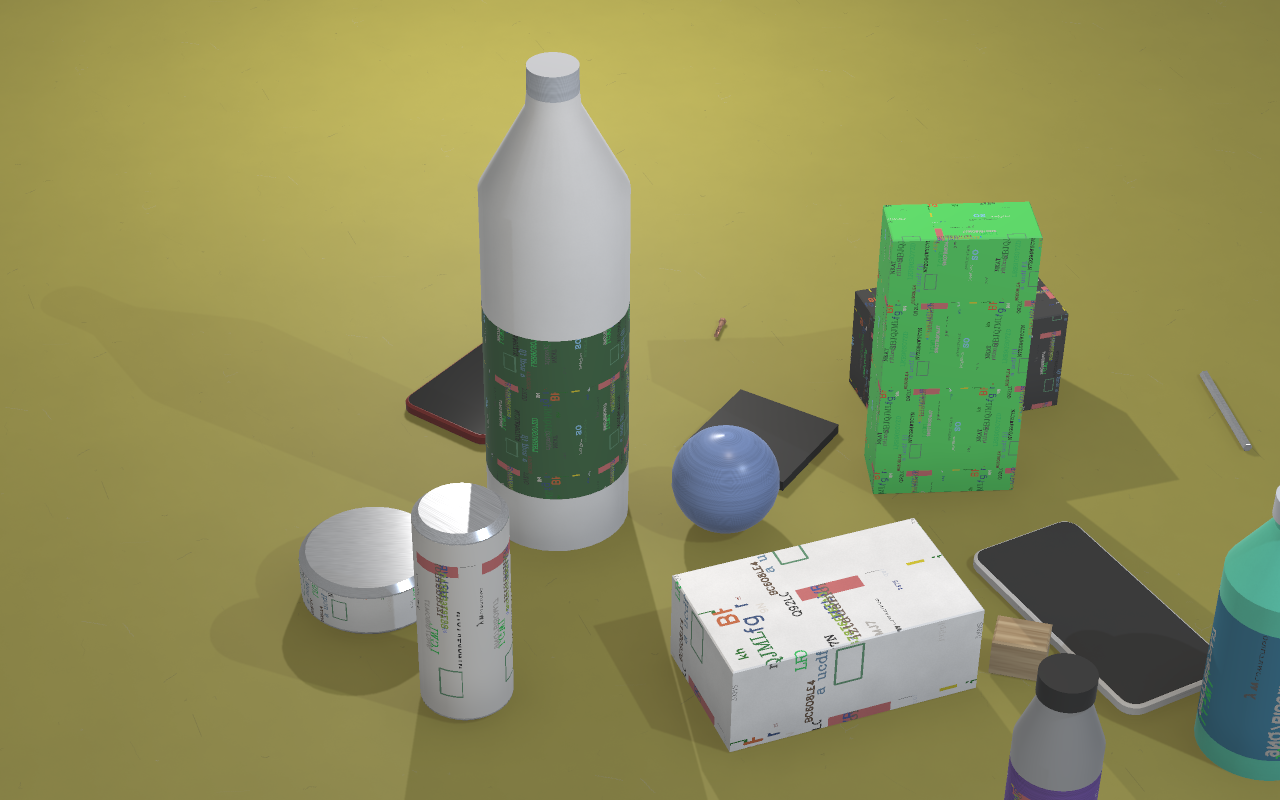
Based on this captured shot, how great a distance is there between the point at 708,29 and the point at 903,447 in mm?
649

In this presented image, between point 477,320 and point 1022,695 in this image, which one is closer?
point 1022,695

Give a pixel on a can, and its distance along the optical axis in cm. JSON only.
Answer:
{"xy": [360, 571], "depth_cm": 147.8}

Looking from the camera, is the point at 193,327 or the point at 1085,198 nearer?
the point at 193,327

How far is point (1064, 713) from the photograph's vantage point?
4.092ft

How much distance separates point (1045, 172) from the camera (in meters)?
1.933

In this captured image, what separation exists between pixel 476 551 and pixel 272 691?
175 mm

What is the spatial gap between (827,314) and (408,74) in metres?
0.473

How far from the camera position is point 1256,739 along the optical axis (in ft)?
4.518

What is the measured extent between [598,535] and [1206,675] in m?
0.380

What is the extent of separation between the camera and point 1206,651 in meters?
1.468

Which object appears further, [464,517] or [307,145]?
[307,145]

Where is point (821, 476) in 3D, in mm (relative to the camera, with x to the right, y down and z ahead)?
(116, 49, 1616)

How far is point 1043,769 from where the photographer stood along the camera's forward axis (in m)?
1.258

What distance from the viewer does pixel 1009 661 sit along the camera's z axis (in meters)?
1.453

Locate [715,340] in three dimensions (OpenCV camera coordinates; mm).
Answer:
(52, -41, 1742)

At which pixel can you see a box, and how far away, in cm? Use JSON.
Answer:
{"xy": [824, 633], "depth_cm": 139.9}

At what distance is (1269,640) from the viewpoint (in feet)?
4.389

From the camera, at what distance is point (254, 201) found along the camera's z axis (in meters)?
1.887
